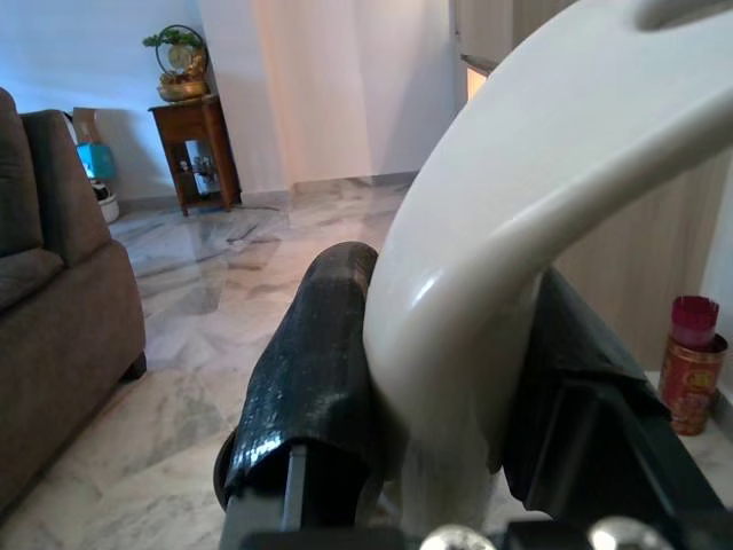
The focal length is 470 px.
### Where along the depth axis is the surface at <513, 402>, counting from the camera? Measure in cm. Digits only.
7

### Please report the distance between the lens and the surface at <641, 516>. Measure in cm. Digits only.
7

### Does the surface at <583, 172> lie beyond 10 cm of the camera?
no

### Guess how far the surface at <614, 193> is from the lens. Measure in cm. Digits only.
6

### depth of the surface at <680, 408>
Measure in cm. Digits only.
96

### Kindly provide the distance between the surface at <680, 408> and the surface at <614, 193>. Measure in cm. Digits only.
114

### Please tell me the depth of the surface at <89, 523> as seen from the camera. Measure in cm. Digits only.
100

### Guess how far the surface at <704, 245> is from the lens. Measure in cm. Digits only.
99

